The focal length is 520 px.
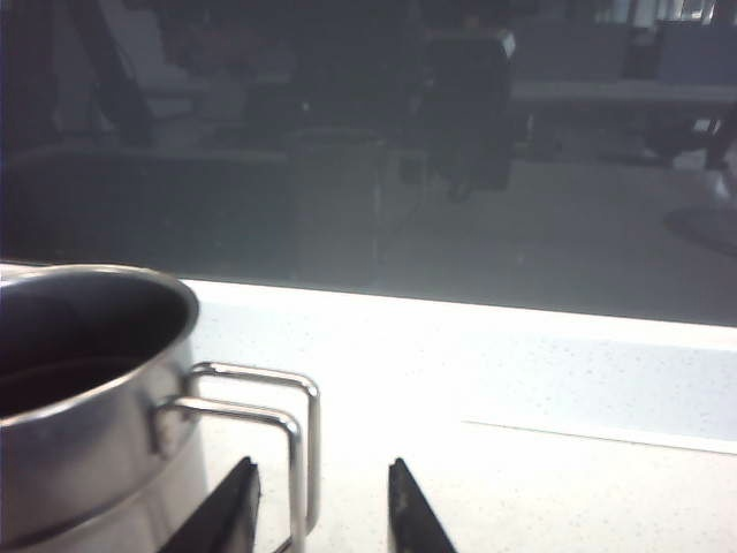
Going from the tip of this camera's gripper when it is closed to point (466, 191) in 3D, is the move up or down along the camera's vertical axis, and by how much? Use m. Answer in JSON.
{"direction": "up", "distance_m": 0.076}

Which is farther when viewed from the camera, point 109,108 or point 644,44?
point 109,108

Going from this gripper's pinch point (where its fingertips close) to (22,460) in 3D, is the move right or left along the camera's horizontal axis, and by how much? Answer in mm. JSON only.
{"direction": "left", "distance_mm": 53}

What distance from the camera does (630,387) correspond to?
236 millimetres

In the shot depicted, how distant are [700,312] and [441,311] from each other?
0.120 meters

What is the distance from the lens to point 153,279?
0.480 feet

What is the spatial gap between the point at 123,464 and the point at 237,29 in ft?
0.639

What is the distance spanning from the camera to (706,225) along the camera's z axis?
0.756 feet

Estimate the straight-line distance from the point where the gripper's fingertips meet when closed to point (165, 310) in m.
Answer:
0.075

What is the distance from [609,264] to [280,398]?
6.79 inches

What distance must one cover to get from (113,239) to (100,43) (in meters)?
0.097

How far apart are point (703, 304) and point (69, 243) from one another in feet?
1.062

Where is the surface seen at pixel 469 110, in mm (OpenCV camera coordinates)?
(41, -72, 230)

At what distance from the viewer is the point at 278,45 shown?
233 mm

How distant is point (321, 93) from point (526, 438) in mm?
185

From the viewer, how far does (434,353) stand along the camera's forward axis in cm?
24.8

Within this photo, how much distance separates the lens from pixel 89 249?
0.945ft

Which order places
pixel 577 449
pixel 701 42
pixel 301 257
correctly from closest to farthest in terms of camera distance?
pixel 701 42 → pixel 577 449 → pixel 301 257

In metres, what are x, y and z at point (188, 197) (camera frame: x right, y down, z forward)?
(-0.095, -0.039, 0.267)

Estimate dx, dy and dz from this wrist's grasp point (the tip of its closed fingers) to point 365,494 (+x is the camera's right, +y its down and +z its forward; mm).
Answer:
(5, 51, 115)

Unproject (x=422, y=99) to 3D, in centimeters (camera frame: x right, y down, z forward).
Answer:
(2.1, -7.7, 23.1)

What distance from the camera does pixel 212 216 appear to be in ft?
0.882

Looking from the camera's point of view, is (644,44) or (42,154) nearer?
(644,44)

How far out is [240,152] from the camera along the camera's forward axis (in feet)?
0.834

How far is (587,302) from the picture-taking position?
0.253 m

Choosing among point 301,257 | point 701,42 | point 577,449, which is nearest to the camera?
point 701,42

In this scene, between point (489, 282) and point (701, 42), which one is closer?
point (701, 42)
